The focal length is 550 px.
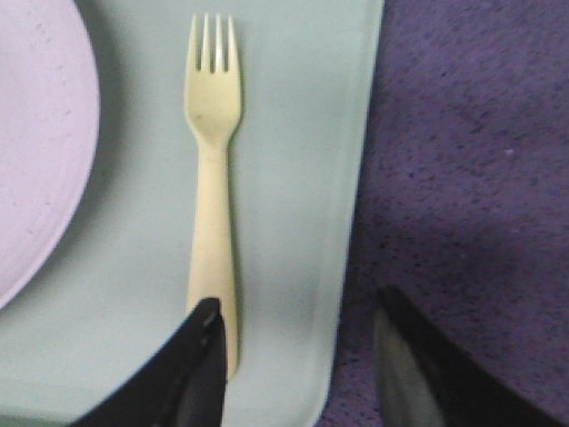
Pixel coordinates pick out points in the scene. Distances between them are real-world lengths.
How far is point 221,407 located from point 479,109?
0.21m

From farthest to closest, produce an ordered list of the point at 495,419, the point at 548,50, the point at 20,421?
the point at 548,50
the point at 20,421
the point at 495,419

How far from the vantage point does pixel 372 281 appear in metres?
0.25

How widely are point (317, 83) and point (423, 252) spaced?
92mm

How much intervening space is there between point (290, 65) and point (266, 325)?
11.9 cm

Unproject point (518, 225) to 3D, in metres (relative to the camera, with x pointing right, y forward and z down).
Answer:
(0.109, 0.255, 0.005)

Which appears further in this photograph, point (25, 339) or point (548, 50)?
point (548, 50)

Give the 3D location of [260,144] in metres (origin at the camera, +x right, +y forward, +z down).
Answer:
(-0.011, 0.248, -0.032)

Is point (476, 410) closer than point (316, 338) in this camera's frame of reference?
Yes

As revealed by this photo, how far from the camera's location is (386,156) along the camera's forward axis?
0.25 m

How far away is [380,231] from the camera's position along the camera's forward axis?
0.820ft

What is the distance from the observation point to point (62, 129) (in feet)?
0.79

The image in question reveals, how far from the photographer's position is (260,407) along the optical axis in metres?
0.23

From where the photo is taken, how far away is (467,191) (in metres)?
0.26

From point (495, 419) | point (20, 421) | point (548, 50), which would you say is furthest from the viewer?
point (548, 50)

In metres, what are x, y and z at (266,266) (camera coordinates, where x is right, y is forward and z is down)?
(-0.008, 0.242, 0.023)

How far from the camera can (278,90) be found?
0.824 feet

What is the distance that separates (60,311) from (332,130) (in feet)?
0.46

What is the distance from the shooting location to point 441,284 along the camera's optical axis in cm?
25.0

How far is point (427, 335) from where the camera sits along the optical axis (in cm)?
9.3

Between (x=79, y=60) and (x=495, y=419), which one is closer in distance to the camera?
(x=495, y=419)

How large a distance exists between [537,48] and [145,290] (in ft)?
0.72

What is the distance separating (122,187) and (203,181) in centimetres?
3.6
